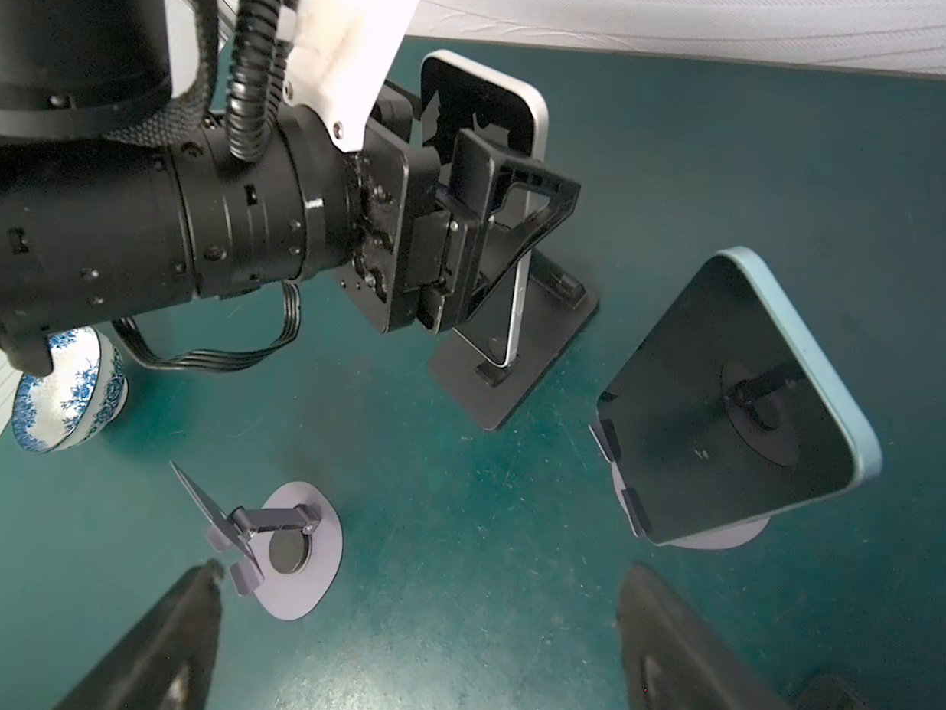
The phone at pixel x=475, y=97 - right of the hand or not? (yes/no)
yes
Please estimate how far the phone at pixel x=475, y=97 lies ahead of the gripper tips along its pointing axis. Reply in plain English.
To be level with the phone at pixel x=475, y=97, the gripper must still advance 16.9 cm.
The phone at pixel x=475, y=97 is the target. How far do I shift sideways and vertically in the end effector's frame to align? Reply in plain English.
To center the phone at pixel x=475, y=97 on the tool axis, the gripper moves 2.8 cm right and 6.1 cm up.
